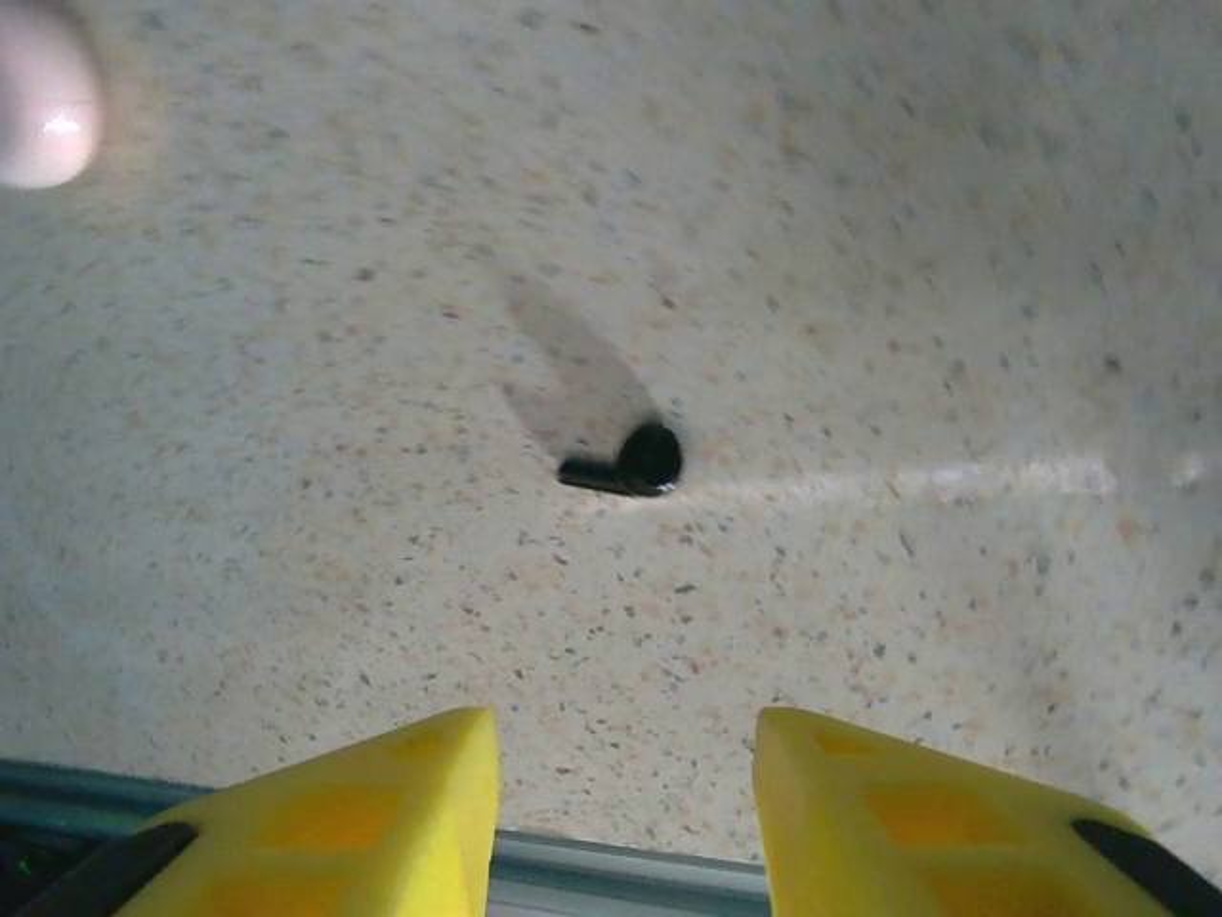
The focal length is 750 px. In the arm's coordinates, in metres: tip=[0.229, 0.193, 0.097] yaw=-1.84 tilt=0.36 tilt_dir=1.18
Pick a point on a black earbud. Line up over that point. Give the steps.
Black earbud: at (646, 469)
Going straight down, the gripper lands at: (757, 471)
Gap right in the picture ≈ -0.023 m
Gap up in the picture ≈ 0.002 m
Picture right, in the arm's axes = (cos(yaw), sin(yaw)) = (cos(-1.84), sin(-1.84)) = (-0.266, -0.964)
Picture up, in the arm's axes = (-sin(yaw), cos(yaw)) = (0.964, -0.266)
Move = gap right × picture right + gap up × picture up = -0.023 × (-0.266, -0.964) + 0.002 × (0.964, -0.266) = (0.008, 0.022) m
New position = tip + move = (0.229, 0.193) + (0.008, 0.022) = (0.237, 0.215) m
Distance to move = √(0.008² + 0.022²) = 0.023 m
Lined up already (within 0.02 m)? 0.023 ≥ 0.02, so no
